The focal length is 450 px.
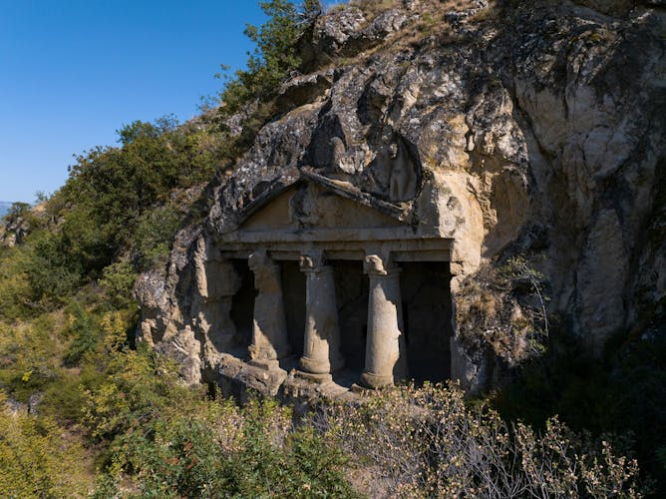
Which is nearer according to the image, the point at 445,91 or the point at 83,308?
the point at 445,91

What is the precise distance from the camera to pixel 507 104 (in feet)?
25.4

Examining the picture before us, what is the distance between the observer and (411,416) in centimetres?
639

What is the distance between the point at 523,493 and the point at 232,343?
849 centimetres

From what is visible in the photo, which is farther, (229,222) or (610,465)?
(229,222)

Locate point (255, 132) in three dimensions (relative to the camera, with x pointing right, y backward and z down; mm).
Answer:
(-2479, -14281, -3758)

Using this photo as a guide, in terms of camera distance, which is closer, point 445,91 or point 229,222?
point 445,91

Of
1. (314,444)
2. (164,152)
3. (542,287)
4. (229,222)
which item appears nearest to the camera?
(314,444)

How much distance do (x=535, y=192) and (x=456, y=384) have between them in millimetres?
3413

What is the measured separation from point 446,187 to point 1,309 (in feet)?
60.2

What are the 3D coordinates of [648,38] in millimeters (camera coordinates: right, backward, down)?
(5039, -7109, -3367)

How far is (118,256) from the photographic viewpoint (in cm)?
1808

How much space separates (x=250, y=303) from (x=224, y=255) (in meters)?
2.28

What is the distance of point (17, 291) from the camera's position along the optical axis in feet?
58.8

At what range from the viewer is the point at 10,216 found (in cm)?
2970

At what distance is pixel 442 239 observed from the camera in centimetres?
776

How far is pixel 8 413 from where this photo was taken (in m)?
11.9

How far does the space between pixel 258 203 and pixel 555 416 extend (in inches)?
294

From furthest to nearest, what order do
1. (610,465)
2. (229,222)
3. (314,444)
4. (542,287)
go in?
(229,222) → (542,287) → (314,444) → (610,465)

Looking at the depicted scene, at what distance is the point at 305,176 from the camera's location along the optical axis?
958 centimetres

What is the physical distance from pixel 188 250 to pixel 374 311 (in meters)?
6.25

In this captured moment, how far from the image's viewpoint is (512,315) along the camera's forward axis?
6.90 meters

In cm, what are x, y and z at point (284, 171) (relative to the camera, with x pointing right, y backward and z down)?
(-109, -1005, -177)
